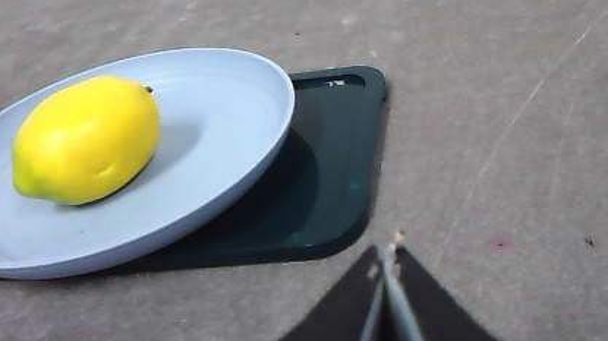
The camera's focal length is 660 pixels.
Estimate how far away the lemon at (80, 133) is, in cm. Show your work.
Real size ≈ 5.7 cm
Endpoints: (64, 89), (104, 195)
Size in pixels = √((104 − 64)² + (195 − 89)²) = 113 px
Distance from the camera = focal length × real size ÷ size in pixels = 660 × 5.7 ÷ 113 = 33.3 cm
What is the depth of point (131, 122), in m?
0.34
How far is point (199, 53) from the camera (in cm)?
42.4
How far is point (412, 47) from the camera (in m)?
0.45
